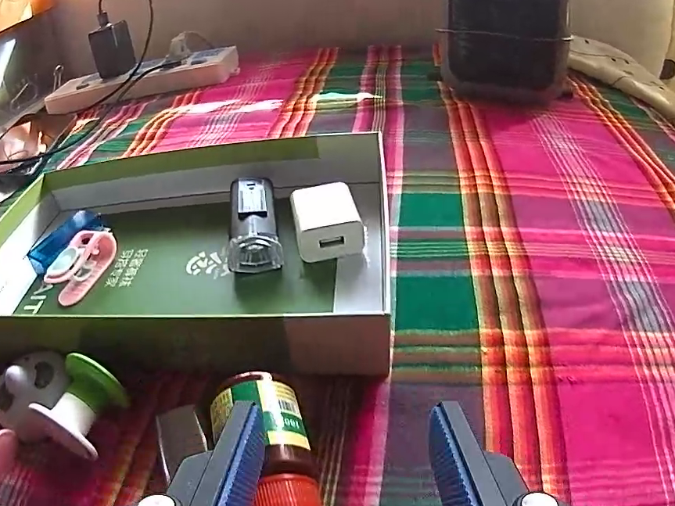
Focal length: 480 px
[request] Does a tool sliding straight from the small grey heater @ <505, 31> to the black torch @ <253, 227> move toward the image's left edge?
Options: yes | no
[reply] yes
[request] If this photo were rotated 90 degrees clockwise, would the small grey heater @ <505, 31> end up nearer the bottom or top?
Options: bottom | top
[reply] bottom
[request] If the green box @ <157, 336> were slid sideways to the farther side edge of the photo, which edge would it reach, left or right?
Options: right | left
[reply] right
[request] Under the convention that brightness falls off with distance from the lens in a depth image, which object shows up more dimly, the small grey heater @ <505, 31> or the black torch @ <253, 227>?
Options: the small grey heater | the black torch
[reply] the small grey heater
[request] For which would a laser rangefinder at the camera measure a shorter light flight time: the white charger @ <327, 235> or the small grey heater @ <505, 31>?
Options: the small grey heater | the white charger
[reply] the white charger
